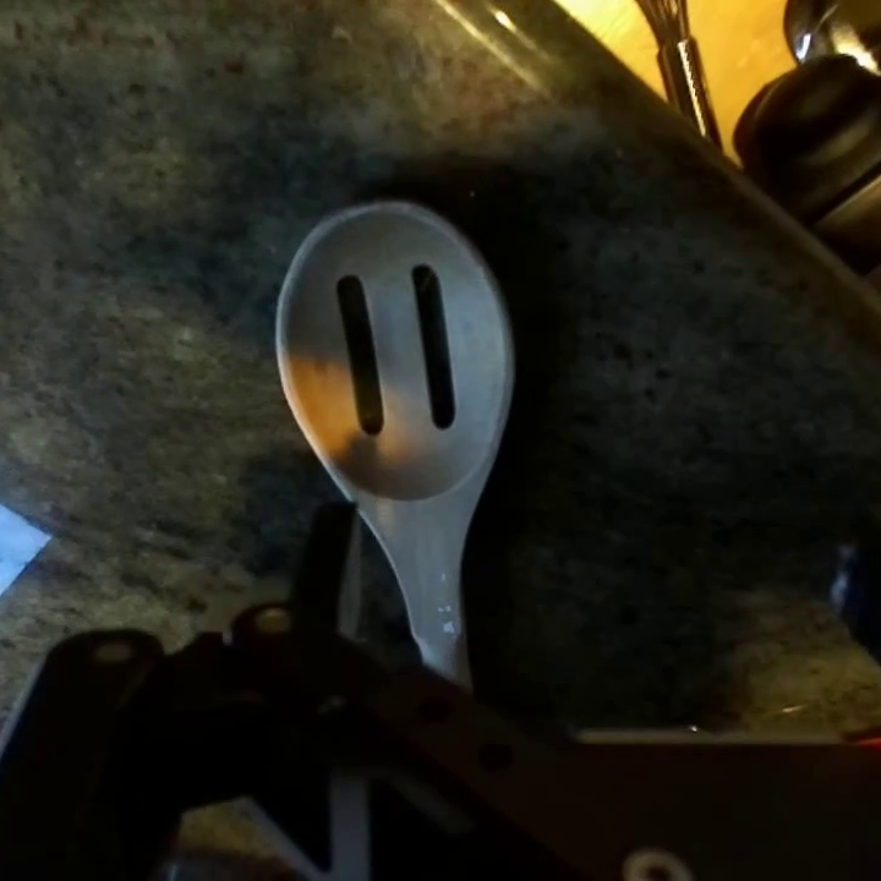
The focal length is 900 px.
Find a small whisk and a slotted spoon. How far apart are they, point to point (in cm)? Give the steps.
Small whisk: at (688, 50), depth: about 33.8 cm
Slotted spoon: at (394, 328), depth: about 21.9 cm
Difference across the image: about 16.0 cm
Depth difference = 33.8 - 21.9 = 11.9 cm
Straight-line distance = sqrt(difference across the image^2 + depth difference^2) = sqrt(16.0^2 + 11.9^2) = 19.9 cm
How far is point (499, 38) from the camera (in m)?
0.198
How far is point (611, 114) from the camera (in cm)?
20.3
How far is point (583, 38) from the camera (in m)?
0.204
